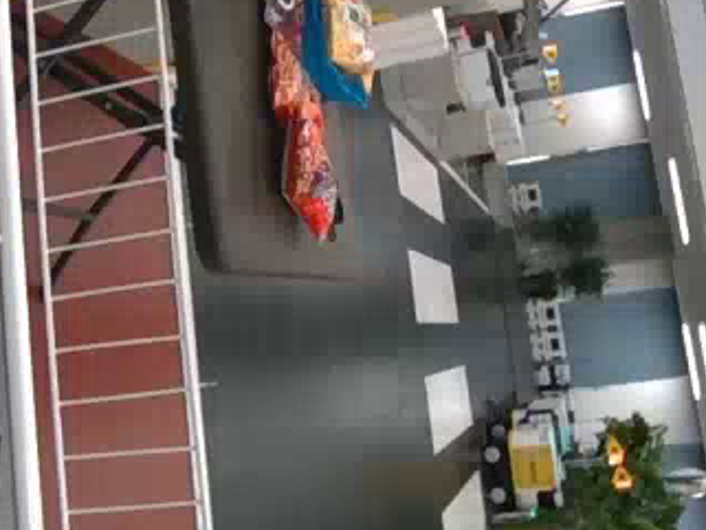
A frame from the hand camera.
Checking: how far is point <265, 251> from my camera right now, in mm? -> around 1327mm
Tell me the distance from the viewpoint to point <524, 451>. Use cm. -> around 807.4cm
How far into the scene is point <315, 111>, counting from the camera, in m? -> around 1.513m
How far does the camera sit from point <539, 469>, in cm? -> around 802.3cm
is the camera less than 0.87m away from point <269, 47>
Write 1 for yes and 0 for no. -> 0
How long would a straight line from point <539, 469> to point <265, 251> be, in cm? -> around 719.0cm
